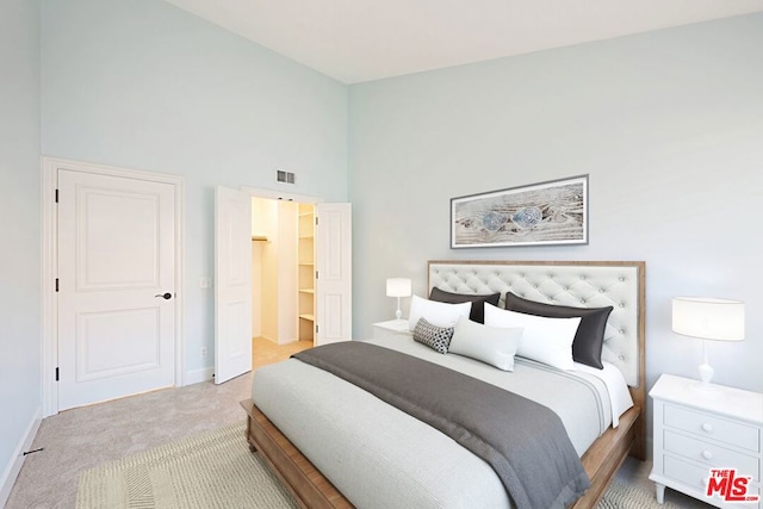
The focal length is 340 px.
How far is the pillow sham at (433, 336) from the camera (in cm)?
266.3
